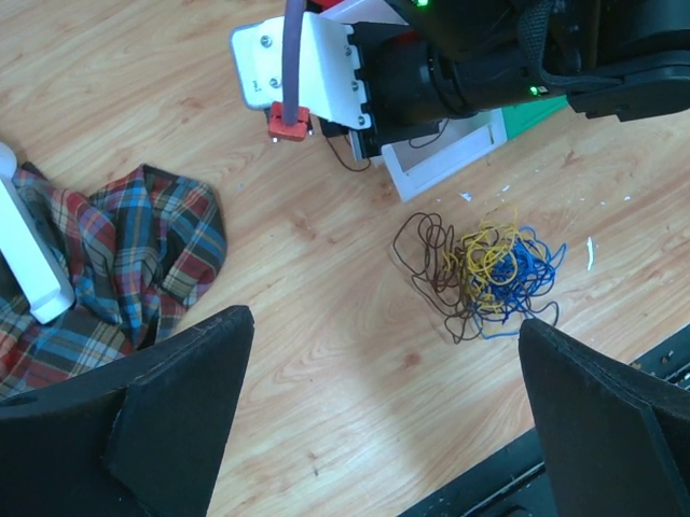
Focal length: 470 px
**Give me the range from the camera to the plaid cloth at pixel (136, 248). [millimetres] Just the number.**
432

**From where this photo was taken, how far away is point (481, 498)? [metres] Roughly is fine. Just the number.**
0.44

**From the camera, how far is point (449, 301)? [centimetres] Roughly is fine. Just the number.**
45

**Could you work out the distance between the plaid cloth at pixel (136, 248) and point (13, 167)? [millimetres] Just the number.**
173

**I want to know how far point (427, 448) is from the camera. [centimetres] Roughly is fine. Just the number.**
44

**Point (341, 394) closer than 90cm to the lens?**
yes

